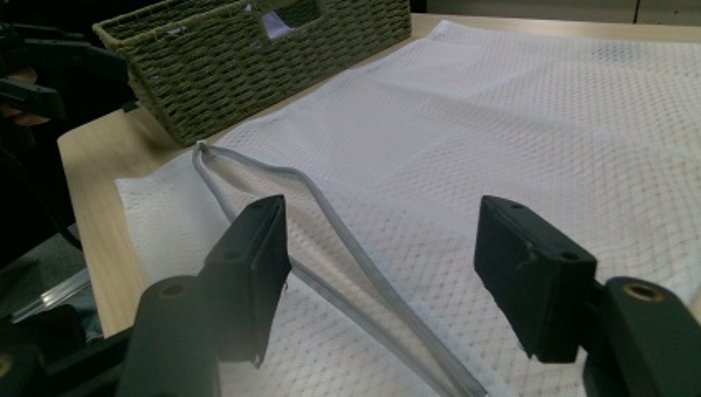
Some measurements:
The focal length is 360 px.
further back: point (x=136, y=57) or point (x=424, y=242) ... point (x=136, y=57)
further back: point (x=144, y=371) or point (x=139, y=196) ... point (x=139, y=196)
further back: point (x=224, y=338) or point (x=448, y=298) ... point (x=448, y=298)
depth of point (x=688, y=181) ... 22.2 centimeters
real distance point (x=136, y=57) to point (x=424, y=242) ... 33.3 centimeters
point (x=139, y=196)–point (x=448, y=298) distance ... 30.4 centimeters
